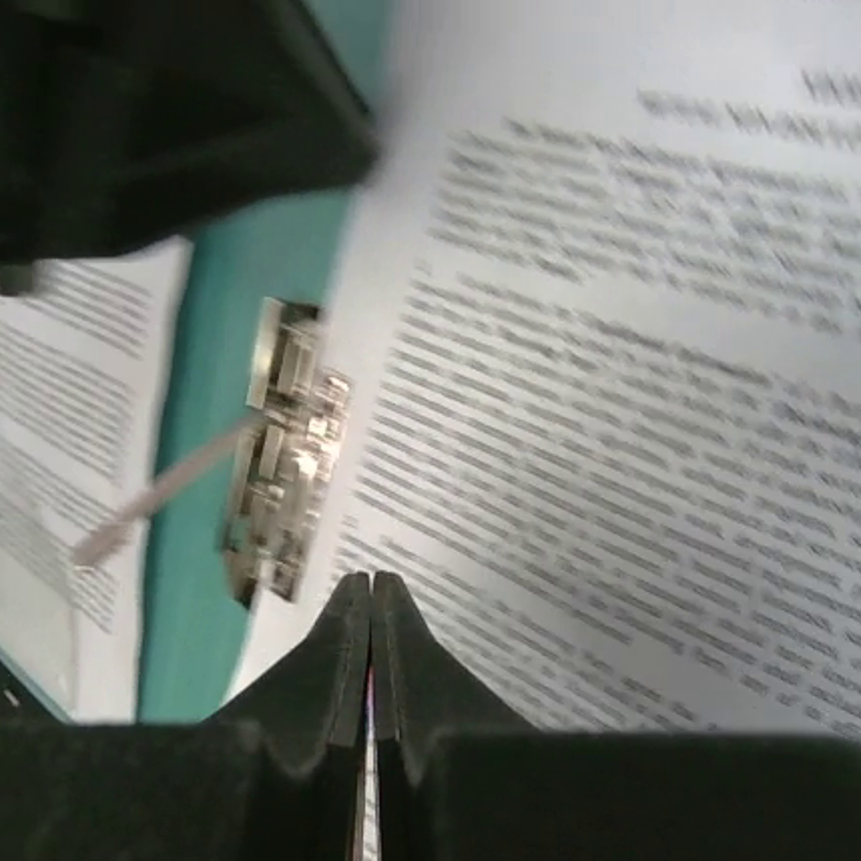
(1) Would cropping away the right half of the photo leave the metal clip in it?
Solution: yes
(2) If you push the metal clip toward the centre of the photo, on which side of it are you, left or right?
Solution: left
